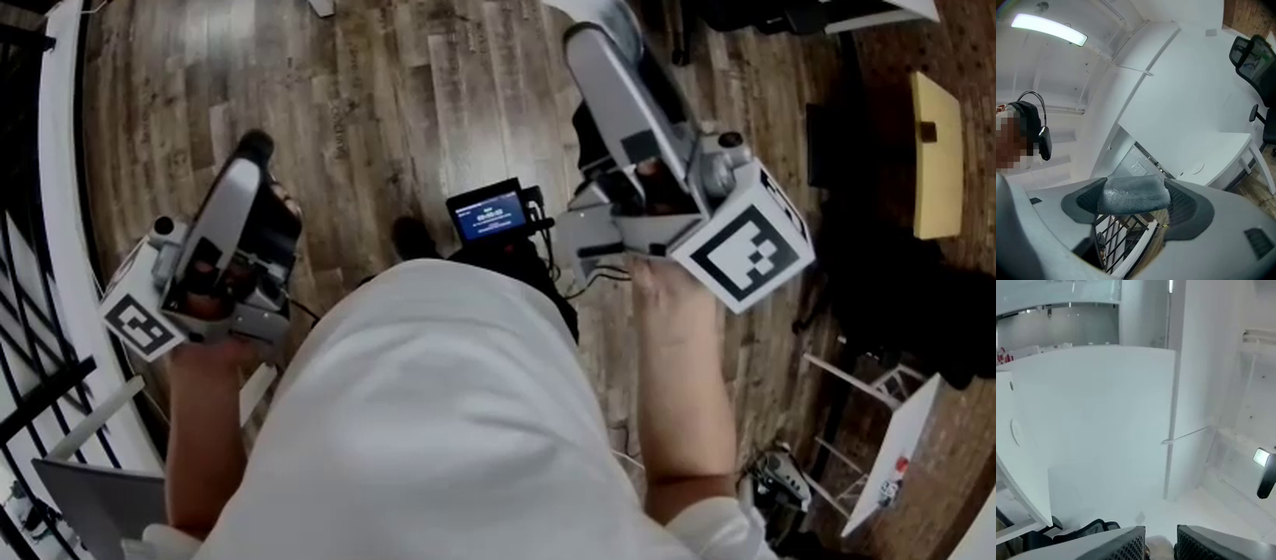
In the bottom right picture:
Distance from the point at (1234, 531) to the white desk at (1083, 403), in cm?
298.4 centimeters
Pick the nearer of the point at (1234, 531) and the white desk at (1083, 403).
The white desk at (1083, 403)
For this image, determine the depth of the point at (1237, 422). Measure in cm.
197.8 centimeters
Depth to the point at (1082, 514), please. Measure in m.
1.404 meters
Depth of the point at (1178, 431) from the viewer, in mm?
1706 millimeters
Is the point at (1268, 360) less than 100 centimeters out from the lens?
Nope
